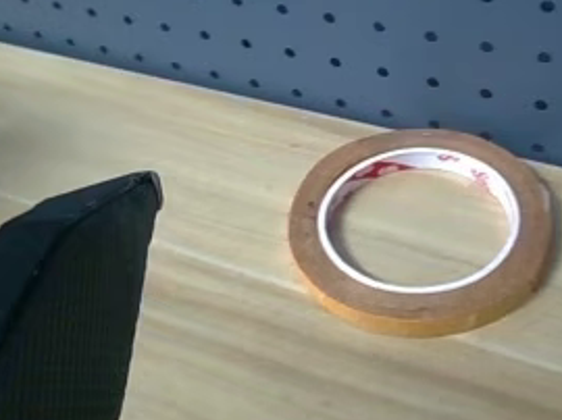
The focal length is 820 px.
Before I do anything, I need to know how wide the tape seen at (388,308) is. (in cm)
10.3 cm
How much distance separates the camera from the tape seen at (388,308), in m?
0.298 m
